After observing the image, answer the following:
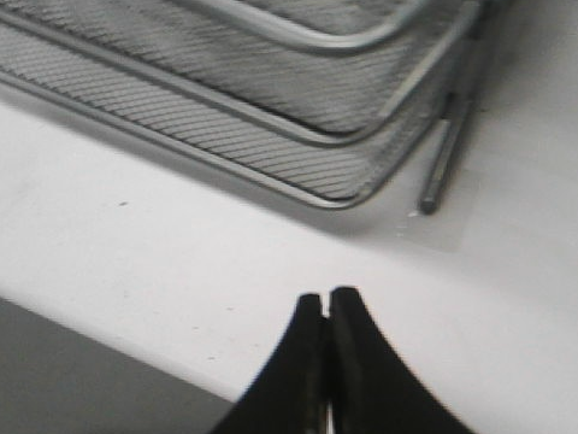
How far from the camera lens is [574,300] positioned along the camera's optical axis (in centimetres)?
26.7

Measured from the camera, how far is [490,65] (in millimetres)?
286

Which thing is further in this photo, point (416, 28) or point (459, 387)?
point (459, 387)

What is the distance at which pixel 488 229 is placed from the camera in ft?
0.91

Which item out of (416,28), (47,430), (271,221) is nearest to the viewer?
(416,28)

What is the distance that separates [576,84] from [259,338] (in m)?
0.20

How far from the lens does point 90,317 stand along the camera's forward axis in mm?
291

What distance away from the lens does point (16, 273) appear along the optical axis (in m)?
0.30

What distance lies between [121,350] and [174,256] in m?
0.05

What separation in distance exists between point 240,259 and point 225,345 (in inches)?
1.56

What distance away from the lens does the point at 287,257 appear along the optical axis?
28.6 cm

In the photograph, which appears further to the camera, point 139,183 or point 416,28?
point 139,183

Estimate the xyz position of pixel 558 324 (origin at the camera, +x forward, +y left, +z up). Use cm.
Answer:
(26.6, -12.1, -4.8)

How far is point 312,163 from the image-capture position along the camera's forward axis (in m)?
0.26

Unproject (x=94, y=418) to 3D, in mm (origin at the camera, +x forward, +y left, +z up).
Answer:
(974, 301, -312)

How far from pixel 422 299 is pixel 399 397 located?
20.5 centimetres

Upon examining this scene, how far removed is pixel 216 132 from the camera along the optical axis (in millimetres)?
273

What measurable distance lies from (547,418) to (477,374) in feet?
0.11

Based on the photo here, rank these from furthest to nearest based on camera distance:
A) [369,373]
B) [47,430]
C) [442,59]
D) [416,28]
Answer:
1. [47,430]
2. [442,59]
3. [416,28]
4. [369,373]

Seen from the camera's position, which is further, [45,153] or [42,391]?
[42,391]

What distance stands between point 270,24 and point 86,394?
3.136 ft

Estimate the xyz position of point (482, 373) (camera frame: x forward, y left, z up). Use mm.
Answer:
(266, -86, -69)

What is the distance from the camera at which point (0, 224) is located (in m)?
0.30
